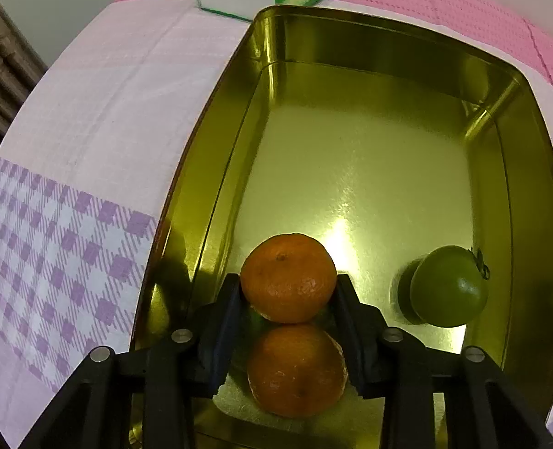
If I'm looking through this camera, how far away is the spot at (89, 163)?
~6.4 in
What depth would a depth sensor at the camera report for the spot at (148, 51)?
~7.7 in
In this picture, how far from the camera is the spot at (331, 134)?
~6.0 in
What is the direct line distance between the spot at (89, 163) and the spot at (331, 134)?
~6.4 in
